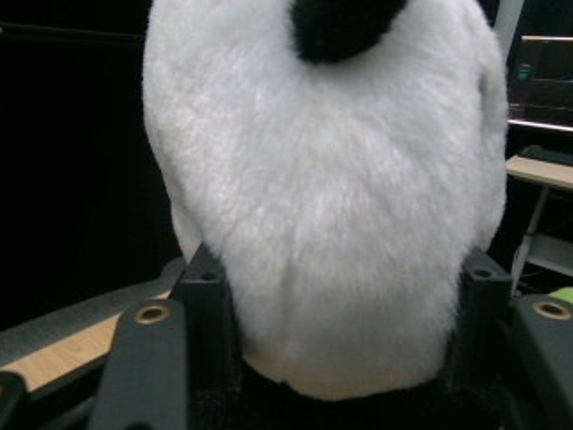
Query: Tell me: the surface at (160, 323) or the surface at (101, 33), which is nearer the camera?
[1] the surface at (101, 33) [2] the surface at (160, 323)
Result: [2] the surface at (160, 323)
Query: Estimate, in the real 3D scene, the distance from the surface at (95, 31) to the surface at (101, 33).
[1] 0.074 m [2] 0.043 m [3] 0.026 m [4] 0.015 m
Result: [4] 0.015 m
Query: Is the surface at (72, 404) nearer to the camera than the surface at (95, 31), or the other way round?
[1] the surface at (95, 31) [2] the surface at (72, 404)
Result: [2] the surface at (72, 404)
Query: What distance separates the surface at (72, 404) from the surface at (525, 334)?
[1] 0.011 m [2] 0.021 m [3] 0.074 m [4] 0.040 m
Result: [3] 0.074 m
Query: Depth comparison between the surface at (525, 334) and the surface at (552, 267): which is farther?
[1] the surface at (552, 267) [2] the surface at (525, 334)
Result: [1] the surface at (552, 267)
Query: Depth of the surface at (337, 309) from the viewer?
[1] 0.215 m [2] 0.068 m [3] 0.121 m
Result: [2] 0.068 m
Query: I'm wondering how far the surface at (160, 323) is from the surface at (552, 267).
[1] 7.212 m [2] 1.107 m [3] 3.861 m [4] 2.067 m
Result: [4] 2.067 m
